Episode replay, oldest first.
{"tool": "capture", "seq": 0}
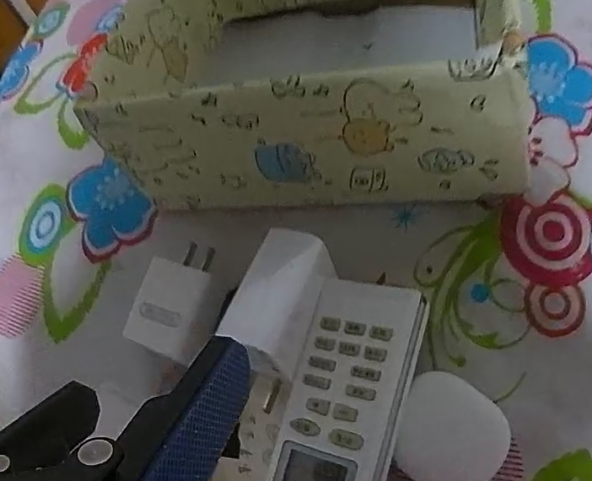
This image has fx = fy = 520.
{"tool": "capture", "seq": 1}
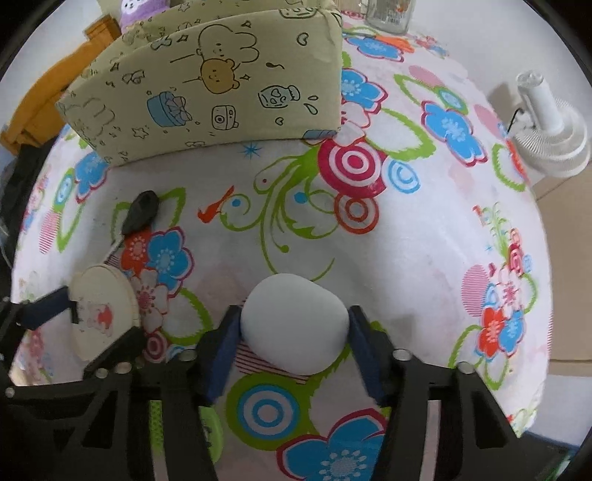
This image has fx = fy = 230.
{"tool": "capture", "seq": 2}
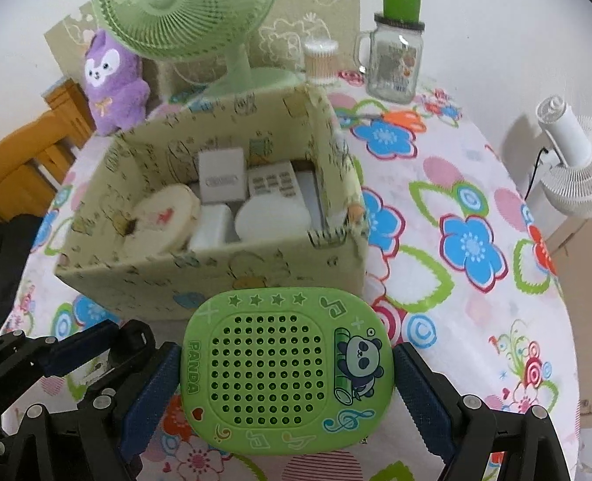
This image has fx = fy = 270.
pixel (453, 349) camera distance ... 172 mm
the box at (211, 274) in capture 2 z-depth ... 128 mm
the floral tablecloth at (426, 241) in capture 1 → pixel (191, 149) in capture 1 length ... 185 mm
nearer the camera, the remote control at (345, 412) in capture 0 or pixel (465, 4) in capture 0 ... the remote control at (345, 412) in capture 0
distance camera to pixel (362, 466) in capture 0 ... 180 mm
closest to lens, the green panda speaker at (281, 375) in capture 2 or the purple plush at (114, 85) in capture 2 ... the green panda speaker
